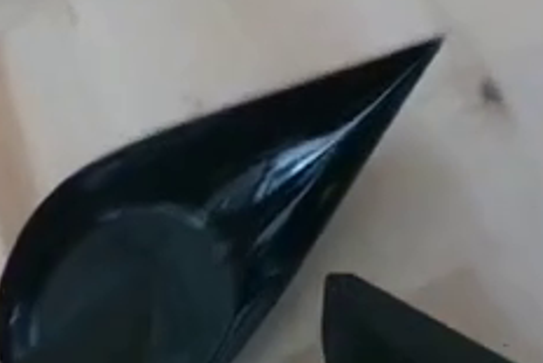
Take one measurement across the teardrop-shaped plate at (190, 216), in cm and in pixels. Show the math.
Actual size ≈ 3.6 cm
Opposite edges: (131, 145), (303, 256)
Size in pixels = √((303 − 131)² + (256 − 145)²) = 205 px
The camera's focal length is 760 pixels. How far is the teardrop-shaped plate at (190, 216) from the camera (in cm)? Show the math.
Distance from the camera = focal length × actual size ÷ size in pixels = 760 × 3.6 ÷ 205 = 13.3 cm
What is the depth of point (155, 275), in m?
0.136
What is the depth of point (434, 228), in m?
0.134
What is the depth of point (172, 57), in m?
0.167
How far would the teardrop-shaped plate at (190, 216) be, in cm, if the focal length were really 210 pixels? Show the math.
Distance from the camera = focal length × actual size ÷ size in pixels = 210 × 3.6 ÷ 205 = 3.7 cm
